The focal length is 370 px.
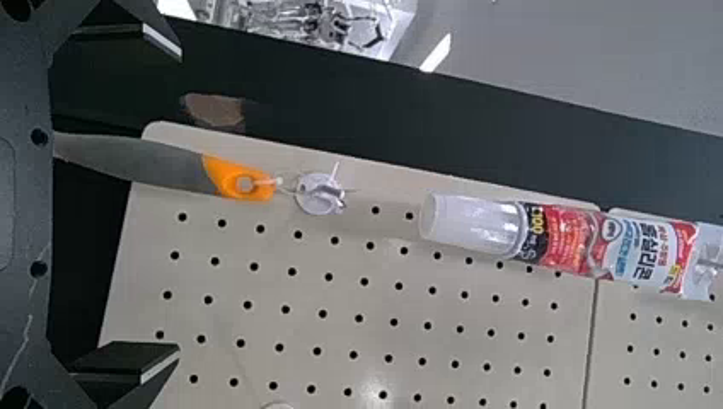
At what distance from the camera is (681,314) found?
0.352 metres

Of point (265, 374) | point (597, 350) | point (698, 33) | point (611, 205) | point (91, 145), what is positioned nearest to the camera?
point (91, 145)

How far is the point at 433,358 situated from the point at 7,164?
0.997 feet

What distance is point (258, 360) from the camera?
0.945ft

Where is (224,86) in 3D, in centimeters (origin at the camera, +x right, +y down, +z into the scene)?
(-12.8, -10.9, 34.2)

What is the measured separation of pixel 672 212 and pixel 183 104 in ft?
1.639

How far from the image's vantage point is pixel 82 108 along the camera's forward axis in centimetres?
32.4

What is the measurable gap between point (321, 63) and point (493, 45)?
3.647ft

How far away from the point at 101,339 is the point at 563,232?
0.329 metres

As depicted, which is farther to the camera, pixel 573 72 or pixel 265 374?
pixel 573 72

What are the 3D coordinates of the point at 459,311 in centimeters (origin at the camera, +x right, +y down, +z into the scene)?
(8.3, 9.2, 31.4)

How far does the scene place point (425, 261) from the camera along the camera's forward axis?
1.019 feet

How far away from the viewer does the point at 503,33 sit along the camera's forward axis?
127.3 centimetres

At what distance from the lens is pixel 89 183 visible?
1.011ft

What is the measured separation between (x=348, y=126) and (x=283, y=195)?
99 mm

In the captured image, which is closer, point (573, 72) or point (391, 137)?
point (391, 137)

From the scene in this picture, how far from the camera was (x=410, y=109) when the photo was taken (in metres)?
0.359

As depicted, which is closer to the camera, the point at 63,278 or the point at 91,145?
the point at 91,145

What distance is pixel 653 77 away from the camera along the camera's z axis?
138.0 cm

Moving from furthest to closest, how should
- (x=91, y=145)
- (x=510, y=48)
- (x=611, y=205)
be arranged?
(x=510, y=48)
(x=611, y=205)
(x=91, y=145)

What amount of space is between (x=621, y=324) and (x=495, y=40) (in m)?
1.167

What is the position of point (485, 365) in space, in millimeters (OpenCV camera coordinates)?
(107, 141, 318)

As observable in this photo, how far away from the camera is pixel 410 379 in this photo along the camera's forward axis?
303 mm
